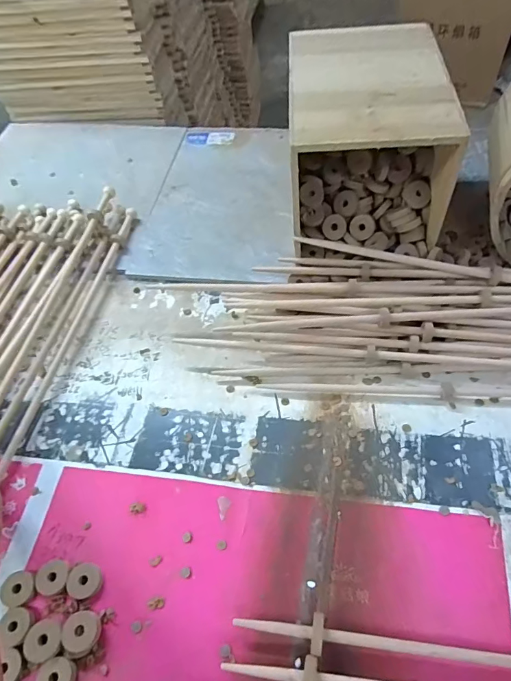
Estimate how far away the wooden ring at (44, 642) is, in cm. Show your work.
Edge pixels: (42, 619), (42, 663)
Physical size ≈ 4.3 cm
Size in pixels = 663 - 619 = 44 px
Focal length ≈ 420 px
Distance = focal length · physical size / size in pixels = 420 · 4.3 / 44 = 41.0 cm
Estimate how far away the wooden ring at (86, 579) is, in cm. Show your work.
Edge pixels: (84, 562), (84, 601)
Physical size ≈ 4.1 cm
Size in pixels = 601 - 562 = 39 px
Distance = focal length · physical size / size in pixels = 420 · 4.1 / 39 = 44.2 cm
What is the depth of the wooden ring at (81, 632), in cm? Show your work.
Edge pixels: (80, 610), (80, 658)
Physical size ≈ 4.8 cm
Size in pixels = 658 - 610 = 48 px
Distance = focal length · physical size / size in pixels = 420 · 4.8 / 48 = 42.0 cm
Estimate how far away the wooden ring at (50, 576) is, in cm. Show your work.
Edge pixels: (52, 560), (52, 596)
Physical size ≈ 3.9 cm
Size in pixels = 596 - 560 = 36 px
Distance = focal length · physical size / size in pixels = 420 · 3.9 / 36 = 45.5 cm
